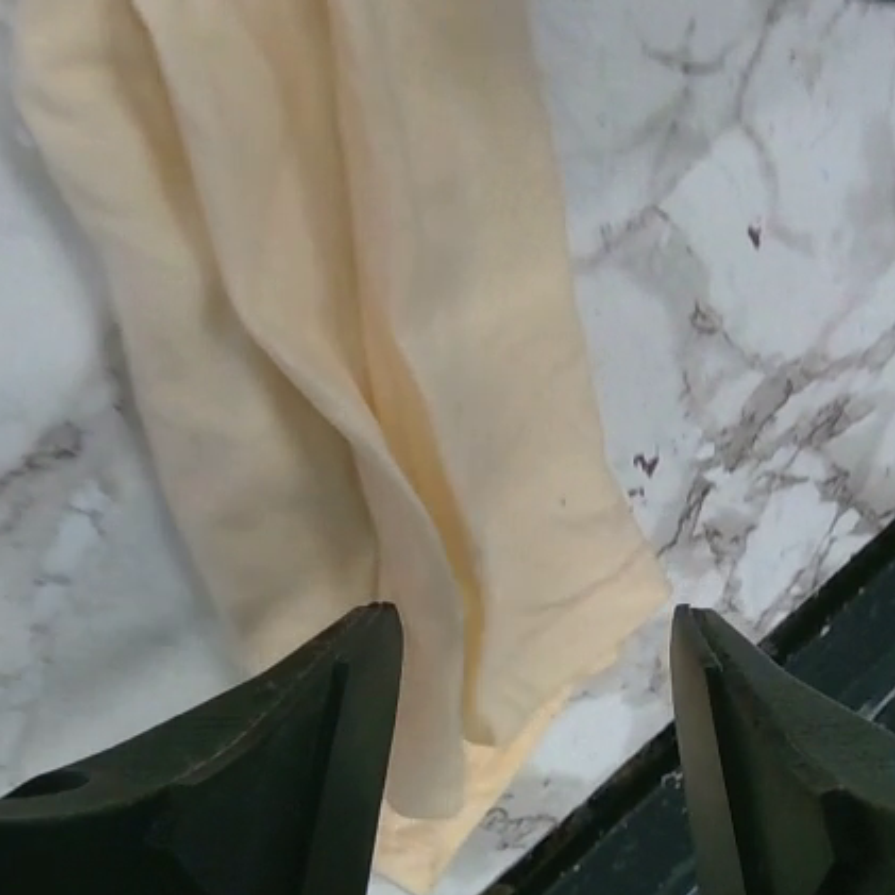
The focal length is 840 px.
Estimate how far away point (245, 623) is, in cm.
18.0
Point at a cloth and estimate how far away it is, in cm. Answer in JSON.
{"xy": [313, 190], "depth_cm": 14.7}
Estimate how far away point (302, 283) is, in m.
0.15
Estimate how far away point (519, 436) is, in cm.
19.5
